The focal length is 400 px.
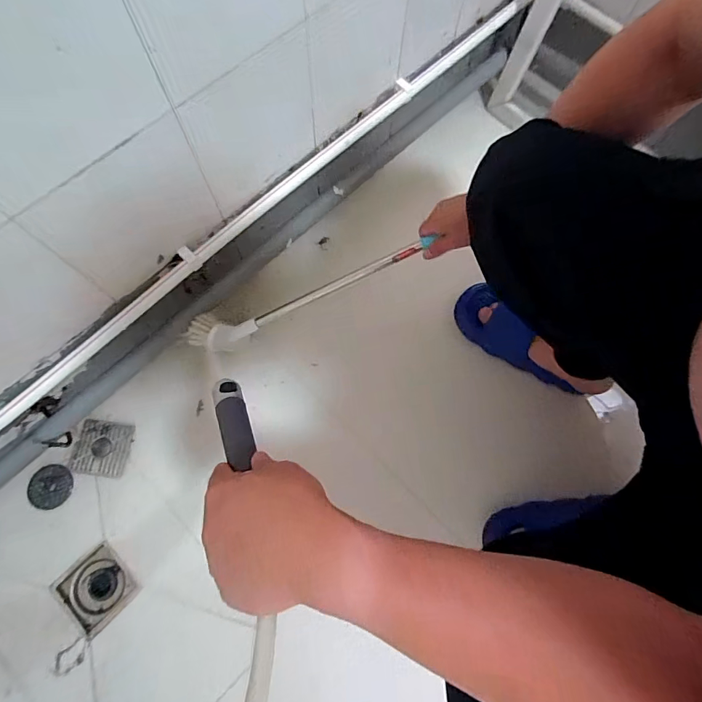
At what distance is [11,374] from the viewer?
547mm

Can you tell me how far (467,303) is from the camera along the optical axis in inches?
29.98

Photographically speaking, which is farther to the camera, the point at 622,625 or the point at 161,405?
the point at 161,405

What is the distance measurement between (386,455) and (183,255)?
0.478m

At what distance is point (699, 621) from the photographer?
0.762 ft

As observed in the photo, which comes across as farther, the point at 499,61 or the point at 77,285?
the point at 499,61

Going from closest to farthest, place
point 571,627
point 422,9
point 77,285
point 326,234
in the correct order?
point 571,627
point 77,285
point 422,9
point 326,234

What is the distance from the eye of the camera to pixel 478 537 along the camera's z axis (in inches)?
25.15

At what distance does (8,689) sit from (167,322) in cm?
58.7

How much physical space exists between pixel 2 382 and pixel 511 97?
1.087 m

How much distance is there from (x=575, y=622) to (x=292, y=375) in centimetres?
59.8

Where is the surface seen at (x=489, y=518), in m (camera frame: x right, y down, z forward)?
(0.225, 0.273, 0.659)

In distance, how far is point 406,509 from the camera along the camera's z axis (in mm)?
683

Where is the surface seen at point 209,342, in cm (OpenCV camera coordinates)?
(-22.7, -1.3, 64.8)

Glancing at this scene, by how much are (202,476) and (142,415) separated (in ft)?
0.508

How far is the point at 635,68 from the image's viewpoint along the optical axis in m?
0.353

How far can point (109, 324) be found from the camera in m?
0.589

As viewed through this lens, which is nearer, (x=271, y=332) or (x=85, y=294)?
(x=85, y=294)

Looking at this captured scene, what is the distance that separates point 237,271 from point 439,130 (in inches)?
20.16

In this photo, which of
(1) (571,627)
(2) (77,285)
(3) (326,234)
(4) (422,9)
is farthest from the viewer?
(3) (326,234)

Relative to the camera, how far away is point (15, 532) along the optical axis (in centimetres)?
69.1

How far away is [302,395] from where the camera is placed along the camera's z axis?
0.760 metres

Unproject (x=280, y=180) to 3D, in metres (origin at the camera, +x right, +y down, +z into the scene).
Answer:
(-0.114, -0.276, 0.653)
